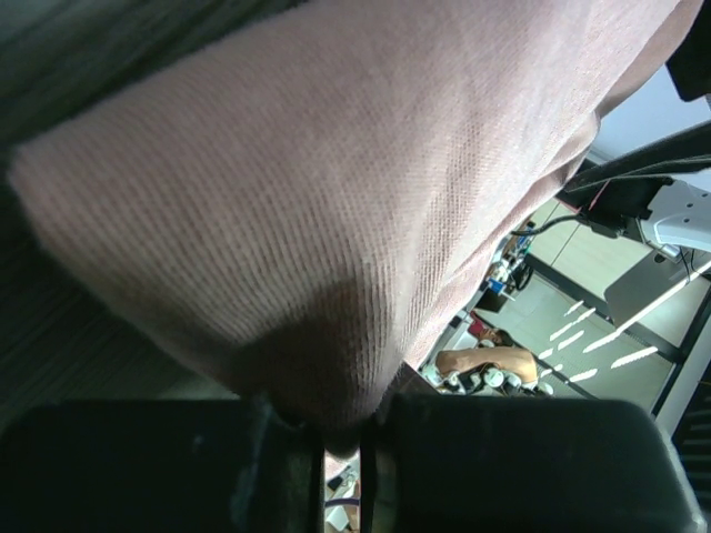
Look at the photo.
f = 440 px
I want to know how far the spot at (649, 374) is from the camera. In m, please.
Approximately 4.034 metres.
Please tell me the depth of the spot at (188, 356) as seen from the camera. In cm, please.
I'd estimate 8.0 centimetres.
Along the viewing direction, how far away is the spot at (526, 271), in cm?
Looks like 411.8 centimetres.
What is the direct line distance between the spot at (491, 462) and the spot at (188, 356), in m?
About 0.064 metres apart.
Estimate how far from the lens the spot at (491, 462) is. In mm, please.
Around 31 millimetres.
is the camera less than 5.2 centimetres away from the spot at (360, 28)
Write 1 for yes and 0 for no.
0
